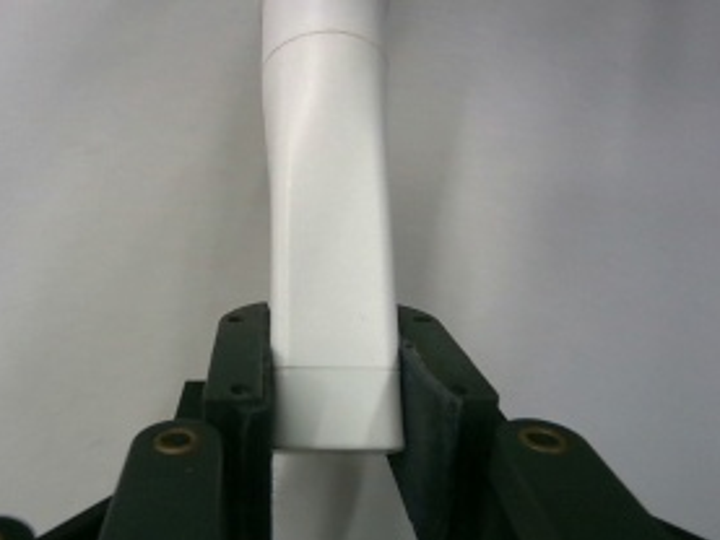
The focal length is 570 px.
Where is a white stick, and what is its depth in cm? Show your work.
Pixel: (334, 302)
Endpoints: (274, 228), (388, 223)
Size in the image = sqrt((388 - 274)^2 + (228 - 223)^2) = 114 px
Real size: about 2.1 cm
Distance from the camera = focal length * real size / size in the image = 570 * 2.1 / 114 = 10.5 cm
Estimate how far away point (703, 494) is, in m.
0.11
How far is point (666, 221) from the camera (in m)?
0.14
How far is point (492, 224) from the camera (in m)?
0.15
